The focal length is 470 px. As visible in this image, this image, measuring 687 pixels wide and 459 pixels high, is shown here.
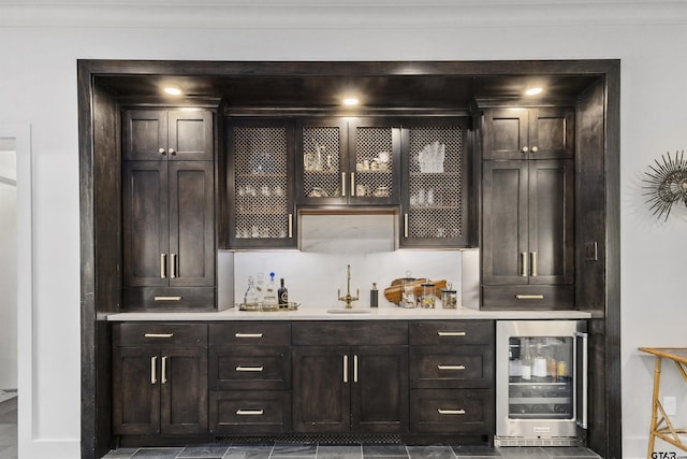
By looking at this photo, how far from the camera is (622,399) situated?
292cm

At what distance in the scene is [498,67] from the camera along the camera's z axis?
293 cm

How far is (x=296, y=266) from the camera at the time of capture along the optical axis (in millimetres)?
3824

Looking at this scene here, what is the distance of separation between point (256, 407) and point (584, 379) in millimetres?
2184

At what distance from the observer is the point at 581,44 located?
292 cm

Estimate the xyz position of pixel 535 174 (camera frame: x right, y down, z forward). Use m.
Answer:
(1.37, -0.39, 3.34)

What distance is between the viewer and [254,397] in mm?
3152

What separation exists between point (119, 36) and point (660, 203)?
11.6ft

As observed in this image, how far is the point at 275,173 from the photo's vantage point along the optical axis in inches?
140

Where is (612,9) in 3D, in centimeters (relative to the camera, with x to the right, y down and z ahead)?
(166, -136, 289)

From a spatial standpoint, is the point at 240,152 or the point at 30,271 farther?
the point at 240,152

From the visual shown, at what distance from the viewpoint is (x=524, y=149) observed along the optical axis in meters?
3.34

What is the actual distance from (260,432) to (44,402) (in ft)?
4.46

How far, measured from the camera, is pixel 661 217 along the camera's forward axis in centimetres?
294

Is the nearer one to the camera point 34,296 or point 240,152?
point 34,296

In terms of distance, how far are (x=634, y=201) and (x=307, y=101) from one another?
2.27 meters

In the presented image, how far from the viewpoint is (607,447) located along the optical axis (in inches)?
114

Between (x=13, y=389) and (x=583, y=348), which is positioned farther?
(x=13, y=389)

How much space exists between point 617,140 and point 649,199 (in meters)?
0.42

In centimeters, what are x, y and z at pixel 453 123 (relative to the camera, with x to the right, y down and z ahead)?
(83, -80, 354)

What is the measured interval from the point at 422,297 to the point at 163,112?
2.36m
